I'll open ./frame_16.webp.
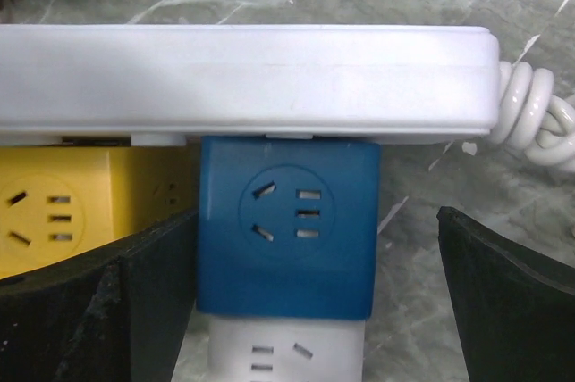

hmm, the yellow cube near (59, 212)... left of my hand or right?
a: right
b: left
b
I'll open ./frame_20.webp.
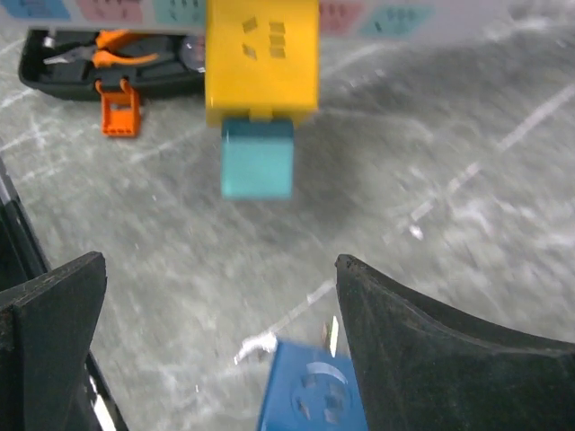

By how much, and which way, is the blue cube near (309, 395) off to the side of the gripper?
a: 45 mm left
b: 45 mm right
b
